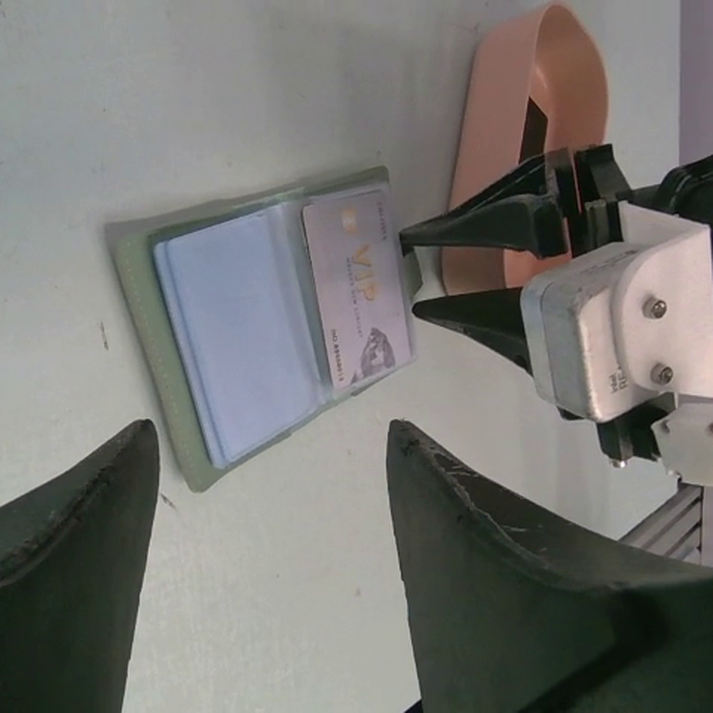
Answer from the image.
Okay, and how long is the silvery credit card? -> Roughly 0.089 m
